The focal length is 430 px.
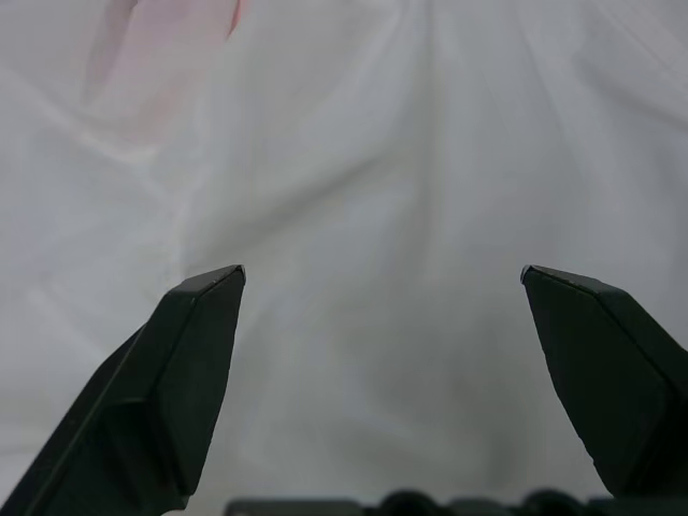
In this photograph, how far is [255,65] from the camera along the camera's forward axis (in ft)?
0.669

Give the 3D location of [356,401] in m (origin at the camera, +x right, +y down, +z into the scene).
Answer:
(0.005, 0.049, 0.146)

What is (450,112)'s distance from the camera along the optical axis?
0.595ft

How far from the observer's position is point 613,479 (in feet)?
0.227

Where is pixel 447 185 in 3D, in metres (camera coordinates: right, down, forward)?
(0.042, -0.030, 0.170)

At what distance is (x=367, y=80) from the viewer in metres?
0.194

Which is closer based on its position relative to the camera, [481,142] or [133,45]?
[481,142]

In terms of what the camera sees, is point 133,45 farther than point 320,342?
Yes

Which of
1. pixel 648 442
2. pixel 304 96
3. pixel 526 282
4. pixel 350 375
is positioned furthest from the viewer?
pixel 304 96

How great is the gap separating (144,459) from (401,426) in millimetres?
95

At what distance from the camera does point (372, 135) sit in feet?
0.600

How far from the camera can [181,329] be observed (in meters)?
0.068

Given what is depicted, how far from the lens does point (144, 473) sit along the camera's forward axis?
2.45 inches

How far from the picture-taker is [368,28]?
0.204 m

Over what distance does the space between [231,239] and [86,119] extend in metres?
0.118

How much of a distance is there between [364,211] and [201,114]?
0.094m

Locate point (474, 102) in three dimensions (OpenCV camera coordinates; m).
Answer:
(0.057, -0.067, 0.181)

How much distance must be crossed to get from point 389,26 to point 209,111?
96 mm

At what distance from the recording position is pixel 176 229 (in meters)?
0.173

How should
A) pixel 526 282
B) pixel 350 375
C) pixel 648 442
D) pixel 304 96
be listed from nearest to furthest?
pixel 648 442 < pixel 526 282 < pixel 350 375 < pixel 304 96

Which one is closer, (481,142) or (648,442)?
(648,442)

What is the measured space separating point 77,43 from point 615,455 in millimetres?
309

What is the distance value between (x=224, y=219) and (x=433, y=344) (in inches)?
3.78
